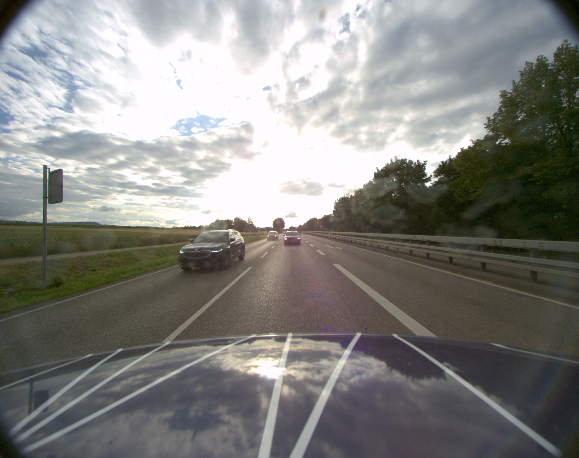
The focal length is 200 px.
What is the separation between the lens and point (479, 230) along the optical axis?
20.0m

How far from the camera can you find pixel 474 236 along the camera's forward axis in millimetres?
20495

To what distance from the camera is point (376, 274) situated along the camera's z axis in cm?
716

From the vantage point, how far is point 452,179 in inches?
857

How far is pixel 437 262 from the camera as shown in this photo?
9074 mm

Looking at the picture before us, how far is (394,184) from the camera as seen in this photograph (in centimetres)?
3174

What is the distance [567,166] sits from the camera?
11.5m

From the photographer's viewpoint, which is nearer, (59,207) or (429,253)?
(59,207)

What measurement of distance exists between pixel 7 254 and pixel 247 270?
12.5 m

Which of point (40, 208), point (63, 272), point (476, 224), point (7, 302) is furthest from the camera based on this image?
point (476, 224)

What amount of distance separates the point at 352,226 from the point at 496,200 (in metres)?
47.2

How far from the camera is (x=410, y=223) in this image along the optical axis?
32.6 meters

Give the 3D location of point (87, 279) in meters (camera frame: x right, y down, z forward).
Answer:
(-8.30, 1.96, 8.32)

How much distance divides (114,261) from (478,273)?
1664 cm

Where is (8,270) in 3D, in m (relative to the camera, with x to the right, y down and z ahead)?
(-10.52, 1.46, 7.58)

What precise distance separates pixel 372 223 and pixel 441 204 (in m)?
26.9

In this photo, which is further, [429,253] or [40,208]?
[429,253]

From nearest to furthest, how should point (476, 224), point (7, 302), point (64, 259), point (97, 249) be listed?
point (7, 302), point (64, 259), point (97, 249), point (476, 224)

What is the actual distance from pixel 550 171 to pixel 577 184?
1.55 meters

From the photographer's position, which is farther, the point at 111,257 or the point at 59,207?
the point at 111,257

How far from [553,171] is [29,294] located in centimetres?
2447

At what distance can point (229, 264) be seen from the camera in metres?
8.63

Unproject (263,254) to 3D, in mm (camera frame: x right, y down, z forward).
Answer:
(-1935, 1609, 14314)
